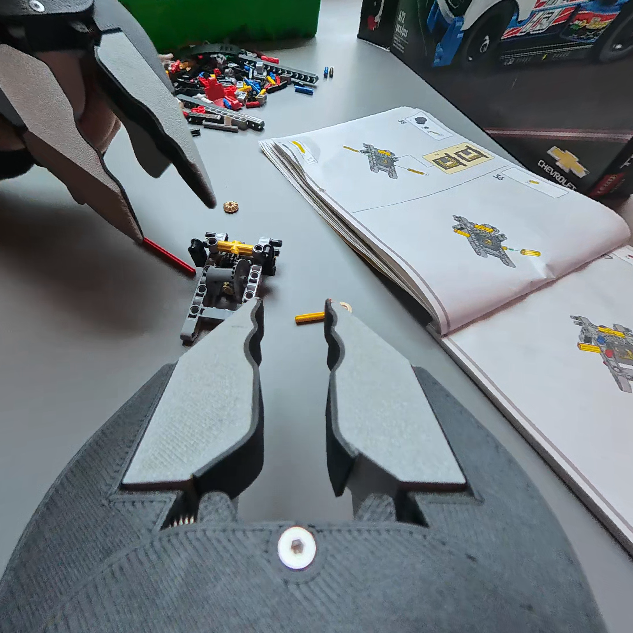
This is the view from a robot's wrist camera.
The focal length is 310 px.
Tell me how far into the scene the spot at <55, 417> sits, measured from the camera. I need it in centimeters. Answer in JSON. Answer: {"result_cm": 16}
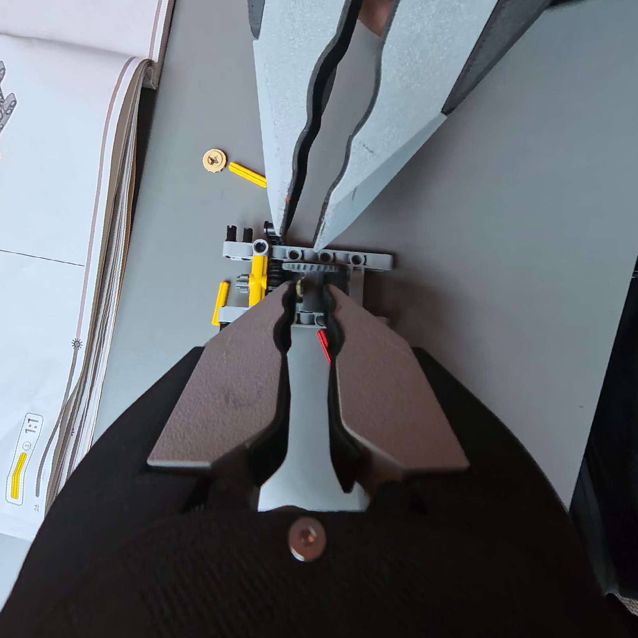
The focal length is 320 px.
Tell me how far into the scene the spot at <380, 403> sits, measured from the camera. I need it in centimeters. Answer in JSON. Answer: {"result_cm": 8}
